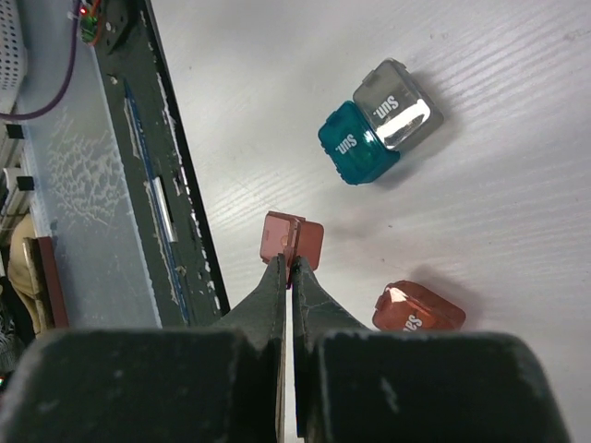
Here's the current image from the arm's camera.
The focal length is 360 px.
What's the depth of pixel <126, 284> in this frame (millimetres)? 450 millimetres.
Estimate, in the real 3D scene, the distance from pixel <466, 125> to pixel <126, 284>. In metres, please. 0.424 metres.
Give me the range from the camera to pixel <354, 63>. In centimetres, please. 20.9 centimetres.
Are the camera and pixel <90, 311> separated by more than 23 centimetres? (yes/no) Yes.
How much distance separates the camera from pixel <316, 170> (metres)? 0.237 metres.
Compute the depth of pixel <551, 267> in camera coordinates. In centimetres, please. 15.6 centimetres.
